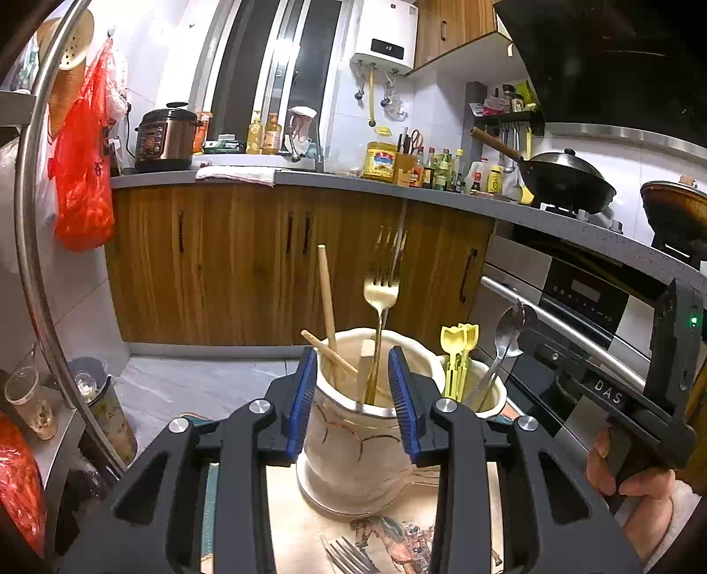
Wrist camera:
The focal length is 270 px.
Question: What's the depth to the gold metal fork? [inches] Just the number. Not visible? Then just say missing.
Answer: 7.8

